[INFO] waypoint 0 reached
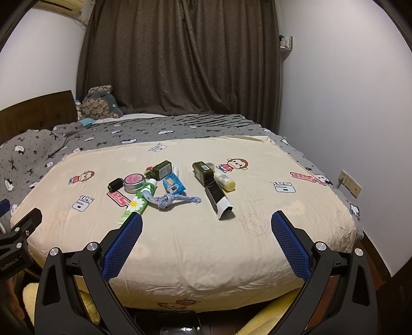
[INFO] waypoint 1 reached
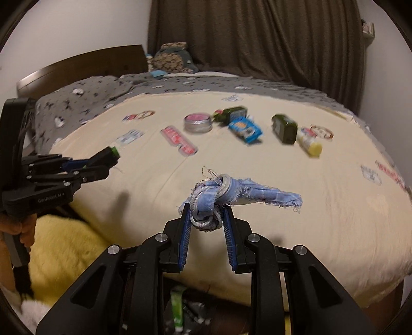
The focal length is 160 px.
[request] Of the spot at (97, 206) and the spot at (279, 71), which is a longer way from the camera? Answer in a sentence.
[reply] The spot at (279, 71) lies farther out.
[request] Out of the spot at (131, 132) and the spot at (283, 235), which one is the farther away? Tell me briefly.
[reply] The spot at (131, 132).
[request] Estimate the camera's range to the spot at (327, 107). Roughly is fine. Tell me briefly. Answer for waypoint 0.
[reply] Maybe 1.0 m.
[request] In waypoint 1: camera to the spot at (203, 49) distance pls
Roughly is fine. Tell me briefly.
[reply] Close to 1.4 m.
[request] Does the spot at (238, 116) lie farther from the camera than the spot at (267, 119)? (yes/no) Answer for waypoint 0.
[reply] No
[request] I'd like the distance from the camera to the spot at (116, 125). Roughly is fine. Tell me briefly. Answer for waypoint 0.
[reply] Depth: 1.2 m.
